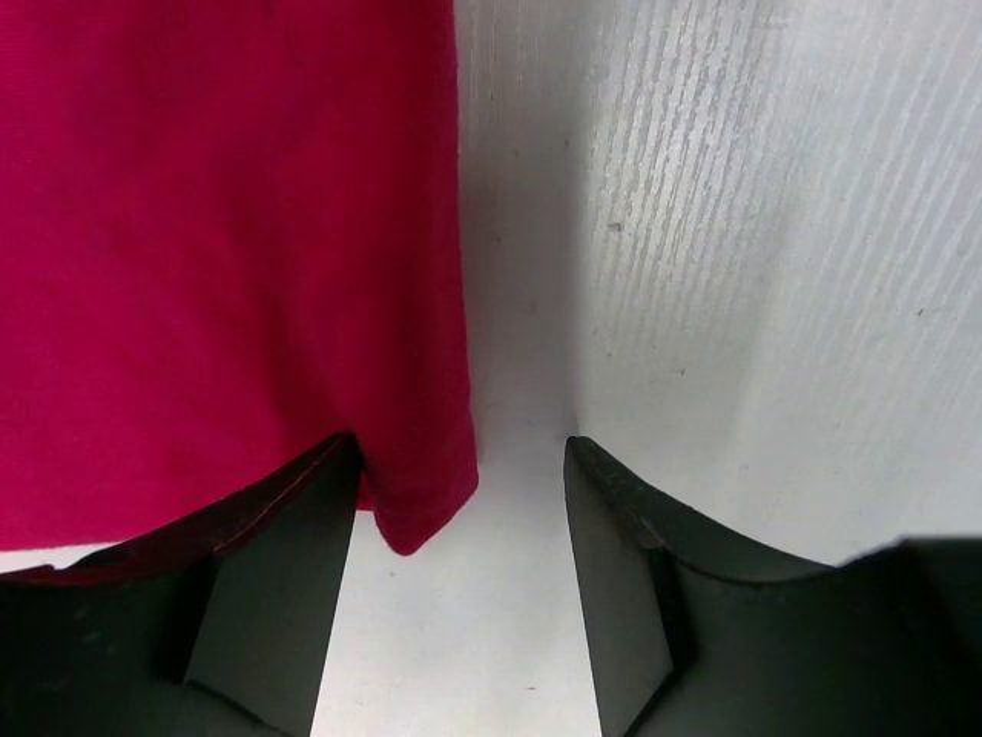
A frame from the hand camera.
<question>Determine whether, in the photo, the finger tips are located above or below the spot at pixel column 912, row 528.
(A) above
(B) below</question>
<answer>(A)</answer>
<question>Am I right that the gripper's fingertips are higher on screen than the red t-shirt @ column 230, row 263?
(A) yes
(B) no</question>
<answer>(B)</answer>
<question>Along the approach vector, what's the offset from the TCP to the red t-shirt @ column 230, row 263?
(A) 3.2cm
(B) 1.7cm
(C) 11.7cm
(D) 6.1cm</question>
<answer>(B)</answer>
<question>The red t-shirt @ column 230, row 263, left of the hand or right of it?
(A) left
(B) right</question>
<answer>(A)</answer>
